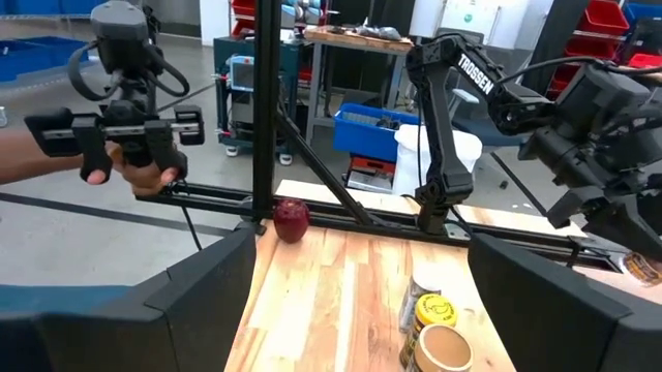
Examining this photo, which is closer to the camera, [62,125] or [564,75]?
[62,125]

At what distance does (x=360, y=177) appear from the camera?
2.27 meters

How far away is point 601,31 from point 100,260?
185.63 inches

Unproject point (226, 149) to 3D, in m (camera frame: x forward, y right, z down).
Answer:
(2.785, -0.883, -0.321)

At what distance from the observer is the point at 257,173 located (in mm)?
668

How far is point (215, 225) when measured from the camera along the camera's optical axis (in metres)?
1.87

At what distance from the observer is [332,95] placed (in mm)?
3541

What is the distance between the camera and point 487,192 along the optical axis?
272.3cm

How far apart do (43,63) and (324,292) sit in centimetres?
394.6

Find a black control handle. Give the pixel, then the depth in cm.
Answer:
(119, 123), 35.9 cm

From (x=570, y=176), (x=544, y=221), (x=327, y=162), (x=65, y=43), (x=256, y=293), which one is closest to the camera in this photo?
(x=570, y=176)

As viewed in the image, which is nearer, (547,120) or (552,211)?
(552,211)

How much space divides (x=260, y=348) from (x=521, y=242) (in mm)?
592

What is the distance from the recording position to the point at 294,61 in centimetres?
230.4

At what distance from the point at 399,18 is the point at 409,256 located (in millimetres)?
3353

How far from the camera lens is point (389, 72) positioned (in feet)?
9.49

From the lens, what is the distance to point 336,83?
11.553ft

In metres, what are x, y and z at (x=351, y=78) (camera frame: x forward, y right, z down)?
(3.458, 0.193, -1.133)
